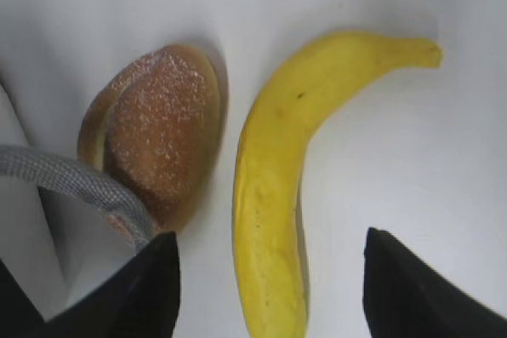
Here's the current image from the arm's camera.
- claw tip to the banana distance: 112 mm.
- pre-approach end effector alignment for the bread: Left: 56 mm / up: 7 mm.
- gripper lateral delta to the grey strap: Left: 87 mm.
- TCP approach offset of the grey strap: 71 mm.
